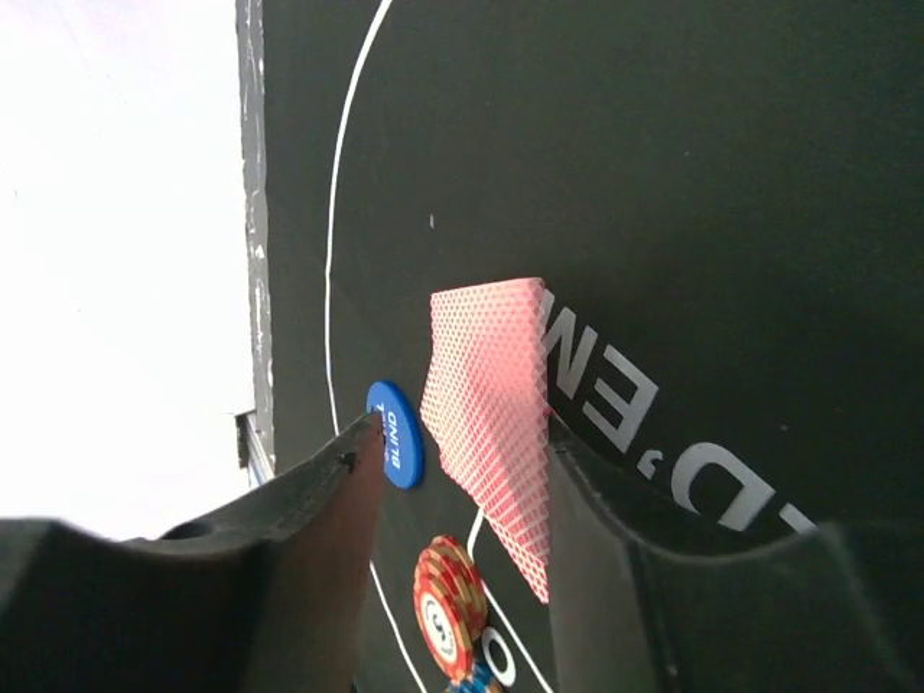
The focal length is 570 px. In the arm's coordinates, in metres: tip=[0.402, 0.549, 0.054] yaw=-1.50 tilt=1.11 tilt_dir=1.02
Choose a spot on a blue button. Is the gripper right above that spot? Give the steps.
Blue button: pixel (386, 400)
Where the gripper would land: (505, 414)
Offset right in the image ≈ -0.098 m
Offset up in the image ≈ -0.032 m (measured parallel to the ground, though from here the point appears above the landing spot)
Image right, in the arm's axes = (cos(yaw), sin(yaw)) = (cos(-1.50), sin(-1.50)) = (0.071, -0.997)
Image up, in the arm's axes = (-sin(yaw), cos(yaw)) = (0.997, 0.071)
Move = offset right × image right + offset up × image up = -0.098 × (0.071, -0.997) + (-0.032) × (0.997, 0.071) = (-0.039, 0.095) m
New position = tip + move = (0.402, 0.549) + (-0.039, 0.095) = (0.363, 0.644) m
Distance to move = √((-0.039)² + 0.095²) = 0.103 m
Lined up (within 0.02 m)? 0.103 ≥ 0.02, so no
